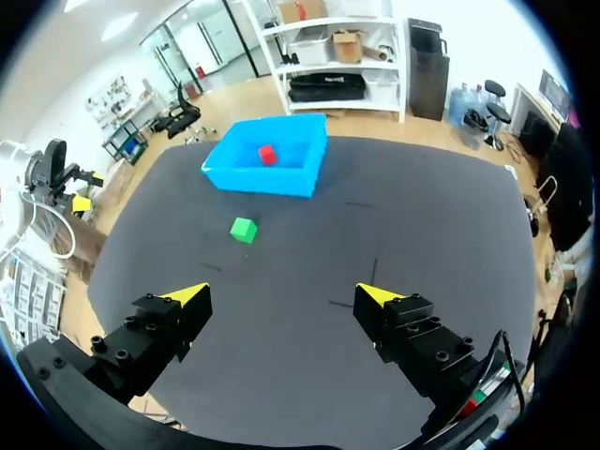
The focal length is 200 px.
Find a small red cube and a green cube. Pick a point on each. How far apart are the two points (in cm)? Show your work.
Small red cube: at (267, 154), depth ≈ 39.7 cm
Green cube: at (245, 230), depth ≈ 31.6 cm
Difference in the image plane ≈ 15.5 cm
Depth difference = 39.7 − 31.6 = 8.1 cm
Total distance = √(difference in the image plane² + depth difference²) = √(15.5² + 8.1²) = 17.5 cm
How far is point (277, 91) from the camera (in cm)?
236.6
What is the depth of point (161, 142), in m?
2.71
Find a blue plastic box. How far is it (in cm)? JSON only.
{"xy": [274, 180], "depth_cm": 33.1}
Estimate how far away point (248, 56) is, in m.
2.60
